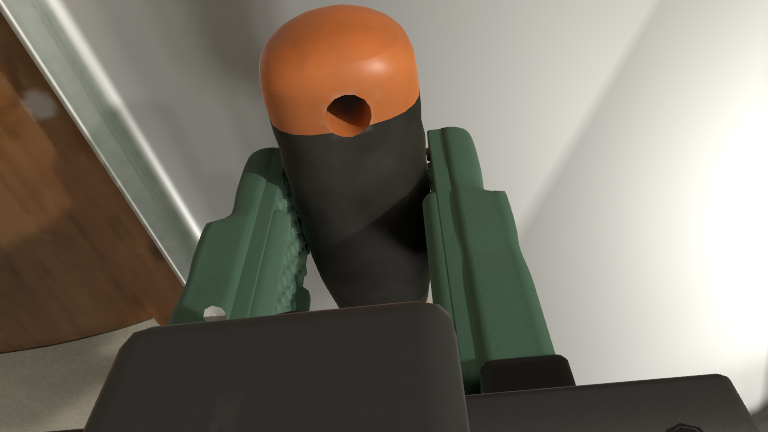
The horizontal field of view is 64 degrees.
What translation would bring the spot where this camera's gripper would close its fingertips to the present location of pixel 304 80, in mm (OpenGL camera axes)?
(-10, 17, 45)

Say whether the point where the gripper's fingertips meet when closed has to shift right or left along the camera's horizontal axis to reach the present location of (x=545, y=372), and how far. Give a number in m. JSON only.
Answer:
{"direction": "right", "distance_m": 0.027}

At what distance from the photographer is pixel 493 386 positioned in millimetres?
84

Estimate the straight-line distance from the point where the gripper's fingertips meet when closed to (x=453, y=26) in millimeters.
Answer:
85

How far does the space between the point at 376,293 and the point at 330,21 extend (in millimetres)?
65

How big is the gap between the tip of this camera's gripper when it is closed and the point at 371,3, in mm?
81

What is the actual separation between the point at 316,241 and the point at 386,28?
50mm

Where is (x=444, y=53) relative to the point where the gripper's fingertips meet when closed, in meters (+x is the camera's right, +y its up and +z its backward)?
(0.026, 0.050, -0.061)

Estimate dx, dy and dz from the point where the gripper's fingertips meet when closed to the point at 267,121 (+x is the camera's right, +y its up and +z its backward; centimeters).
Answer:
(-3.9, 2.8, -7.6)

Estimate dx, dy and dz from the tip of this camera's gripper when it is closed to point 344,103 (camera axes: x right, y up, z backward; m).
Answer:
(-0.004, 0.016, 0.027)

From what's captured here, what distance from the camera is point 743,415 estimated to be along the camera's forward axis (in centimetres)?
6.7

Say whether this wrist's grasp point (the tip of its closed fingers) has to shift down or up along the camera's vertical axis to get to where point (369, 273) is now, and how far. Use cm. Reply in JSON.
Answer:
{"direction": "down", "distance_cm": 2.2}

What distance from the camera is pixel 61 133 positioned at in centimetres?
23.9

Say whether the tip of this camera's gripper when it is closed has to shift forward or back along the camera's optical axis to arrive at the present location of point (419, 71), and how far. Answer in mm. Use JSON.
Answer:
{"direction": "forward", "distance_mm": 65}

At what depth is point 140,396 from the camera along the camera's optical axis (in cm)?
5.1

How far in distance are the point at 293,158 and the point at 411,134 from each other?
0.025 metres

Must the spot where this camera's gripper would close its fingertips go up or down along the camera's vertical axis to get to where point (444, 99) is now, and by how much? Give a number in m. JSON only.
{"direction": "up", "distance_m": 0.035}

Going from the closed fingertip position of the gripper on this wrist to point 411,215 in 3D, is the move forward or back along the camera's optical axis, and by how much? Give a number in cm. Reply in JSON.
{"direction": "back", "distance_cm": 2.0}

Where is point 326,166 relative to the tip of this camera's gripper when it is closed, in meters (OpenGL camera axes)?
(-0.007, 0.002, 0.033)

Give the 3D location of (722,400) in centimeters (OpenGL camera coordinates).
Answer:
(3.8, -2.0, -6.8)
